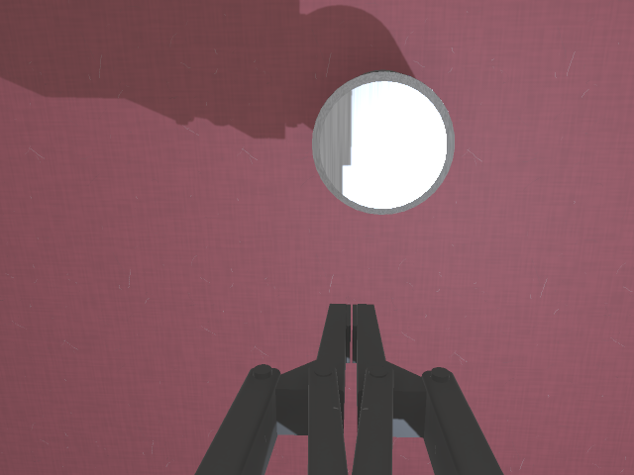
Query: i need the depth for point x=19, y=196
Tell me briefly.
Result: Point x=19, y=196 sits about 40.3 cm away.
Query: What distance separates the can at x=382, y=142 from the camera? Tell me briefly.
Result: 24.1 cm.
Query: Which sits in front relative to the camera, point x=484, y=121 or point x=548, y=409? Tell me briefly.
Result: Pretty sure it's point x=484, y=121.
Query: distance camera point x=191, y=388
Tell me briefly.
Result: Maybe 43.9 cm.
Query: Range to point x=69, y=433? Tell me briefly.
Result: I'd say 46.7 cm.
Query: point x=387, y=17 or point x=171, y=450 nearer to camera
Tell me briefly.
Result: Point x=387, y=17 is nearer the lens.
Query: What's the length of the vector from point x=171, y=450 to the can at x=382, y=142? Tell me briefly.
Result: Best guess: 35.1 cm.
